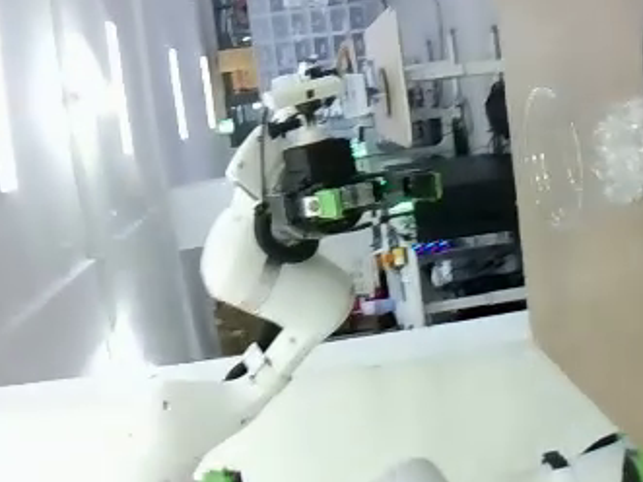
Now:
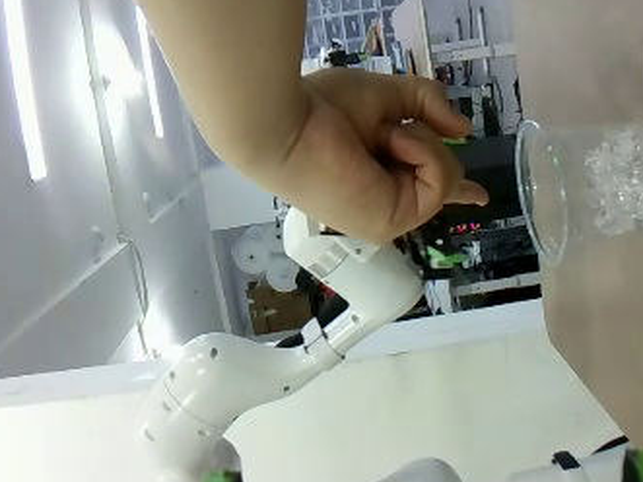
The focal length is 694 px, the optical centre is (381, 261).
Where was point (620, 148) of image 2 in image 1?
[630, 116]
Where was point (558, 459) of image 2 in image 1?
[548, 459]
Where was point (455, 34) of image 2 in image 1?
[425, 55]
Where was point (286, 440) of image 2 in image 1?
[260, 454]
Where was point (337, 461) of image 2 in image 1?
[311, 475]
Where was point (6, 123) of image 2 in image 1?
out of view
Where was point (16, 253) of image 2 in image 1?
out of view
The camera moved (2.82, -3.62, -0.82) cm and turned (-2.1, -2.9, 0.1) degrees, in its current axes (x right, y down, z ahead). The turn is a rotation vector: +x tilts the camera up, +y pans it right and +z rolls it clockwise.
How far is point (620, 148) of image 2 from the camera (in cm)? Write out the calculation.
Same point in image 1: (630, 116)
Lens distortion: too large to triangulate
Depth by eye ~ 38.8 cm
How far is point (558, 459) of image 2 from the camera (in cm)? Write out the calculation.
Same point in image 1: (548, 459)
Lens distortion: too large to triangulate
Depth by eye ~ 91.3 cm
